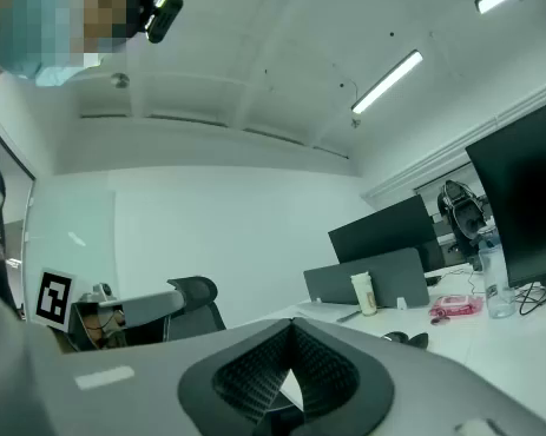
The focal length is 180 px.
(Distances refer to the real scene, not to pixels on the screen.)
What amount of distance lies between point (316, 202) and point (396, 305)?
2335 mm

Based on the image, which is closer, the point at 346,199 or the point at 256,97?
the point at 256,97

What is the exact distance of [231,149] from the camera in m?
2.662

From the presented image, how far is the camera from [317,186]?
301.8 cm

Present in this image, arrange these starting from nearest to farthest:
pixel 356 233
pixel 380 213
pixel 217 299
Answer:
pixel 380 213 → pixel 356 233 → pixel 217 299

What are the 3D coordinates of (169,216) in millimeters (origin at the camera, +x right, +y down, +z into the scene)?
(-1155, -32, 1863)

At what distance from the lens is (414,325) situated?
419 millimetres

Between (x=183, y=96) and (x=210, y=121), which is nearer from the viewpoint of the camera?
(x=183, y=96)

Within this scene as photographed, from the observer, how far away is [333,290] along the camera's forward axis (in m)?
0.946

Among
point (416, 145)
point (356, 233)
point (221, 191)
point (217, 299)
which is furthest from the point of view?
point (416, 145)

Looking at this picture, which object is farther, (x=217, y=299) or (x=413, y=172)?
(x=413, y=172)

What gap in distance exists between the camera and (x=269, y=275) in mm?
2009

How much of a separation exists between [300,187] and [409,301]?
7.973 feet

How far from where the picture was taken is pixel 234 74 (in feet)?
6.829

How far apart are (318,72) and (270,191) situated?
188.1 centimetres

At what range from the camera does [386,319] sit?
55.1 centimetres

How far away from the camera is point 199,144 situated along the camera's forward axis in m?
2.476

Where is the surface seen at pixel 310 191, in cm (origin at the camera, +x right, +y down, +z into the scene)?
(62.1, -44.7, 289.5)

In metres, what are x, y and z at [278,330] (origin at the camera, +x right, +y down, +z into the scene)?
(0.002, 0.058, 0.082)

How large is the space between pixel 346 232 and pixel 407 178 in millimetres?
2777

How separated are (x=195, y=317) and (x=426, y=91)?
14.060 feet

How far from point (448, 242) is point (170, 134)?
4989mm

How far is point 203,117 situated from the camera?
2727mm
